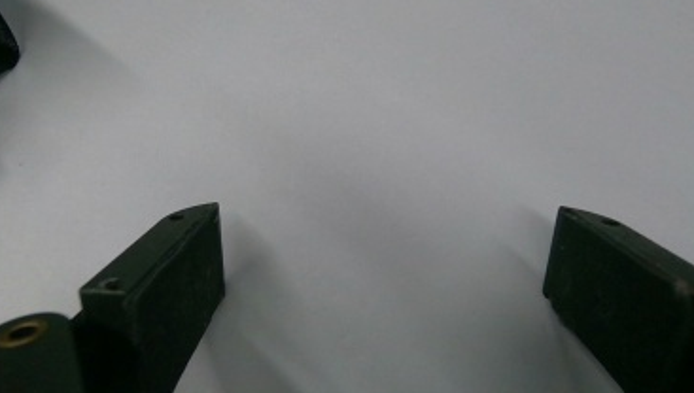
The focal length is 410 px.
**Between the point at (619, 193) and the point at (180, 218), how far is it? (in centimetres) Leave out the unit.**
11.3

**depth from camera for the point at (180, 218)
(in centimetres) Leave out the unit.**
7.9

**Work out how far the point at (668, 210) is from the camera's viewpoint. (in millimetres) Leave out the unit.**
111

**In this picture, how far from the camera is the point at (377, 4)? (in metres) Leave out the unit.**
0.152

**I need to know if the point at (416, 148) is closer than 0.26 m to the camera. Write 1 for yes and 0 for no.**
1

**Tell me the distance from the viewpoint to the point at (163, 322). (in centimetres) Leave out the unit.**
6.4

